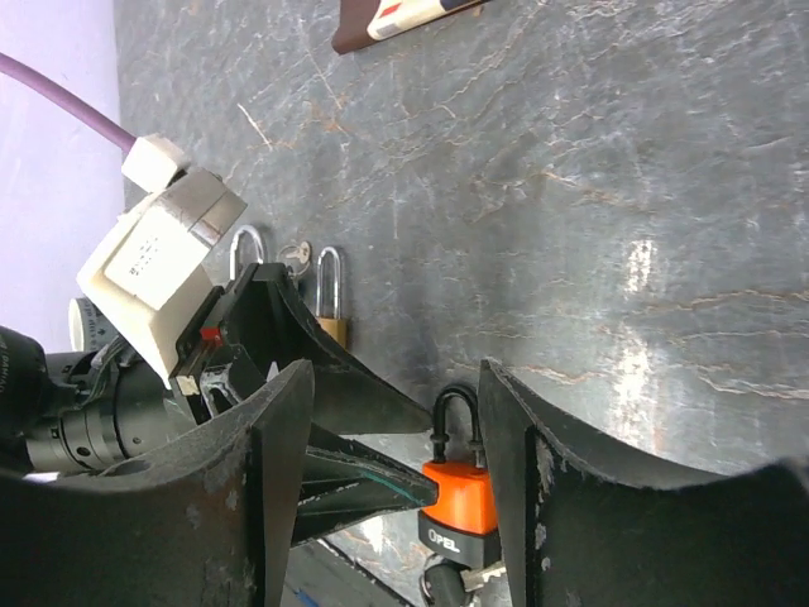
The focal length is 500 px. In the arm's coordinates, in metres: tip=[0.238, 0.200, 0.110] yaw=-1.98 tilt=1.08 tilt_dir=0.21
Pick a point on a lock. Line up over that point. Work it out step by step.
Lock: pixel (459, 525)
Going straight down, the gripper lands at: (562, 341)
Offset right in the picture ≈ -0.042 m
Offset up in the picture ≈ -0.092 m
Picture right, in the arm's axes = (cos(yaw), sin(yaw)) = (cos(-1.98), sin(-1.98)) = (-0.398, -0.917)
Picture up, in the arm's axes = (-sin(yaw), cos(yaw)) = (0.917, -0.398)
Move = offset right × picture right + offset up × picture up = -0.042 × (-0.398, -0.917) + (-0.092) × (0.917, -0.398) = (-0.068, 0.075) m
Goal = tip + move = (0.238, 0.200) + (-0.068, 0.075) = (0.170, 0.275) m
Length of the move = √((-0.068)² + 0.075²) = 0.101 m
Lined up before moving (within 0.02 m)? 0.101 ≥ 0.02, so no
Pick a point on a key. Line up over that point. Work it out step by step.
Key: pixel (475, 578)
Going straight down, the gripper lands at: (562, 341)
Offset right in the picture ≈ -0.037 m
Offset up in the picture ≈ -0.119 m
Picture right, in the arm's axes = (cos(yaw), sin(yaw)) = (cos(-1.98), sin(-1.98)) = (-0.398, -0.917)
Picture up, in the arm's axes = (-sin(yaw), cos(yaw)) = (0.917, -0.398)
Move = offset right × picture right + offset up × picture up = -0.037 × (-0.398, -0.917) + (-0.119) × (0.917, -0.398) = (-0.094, 0.081) m
Goal = tip + move = (0.238, 0.200) + (-0.094, 0.081) = (0.144, 0.281) m
Length of the move = √((-0.094)² + 0.081²) = 0.124 m
Lined up before moving (within 0.02 m)? 0.124 ≥ 0.02, so no
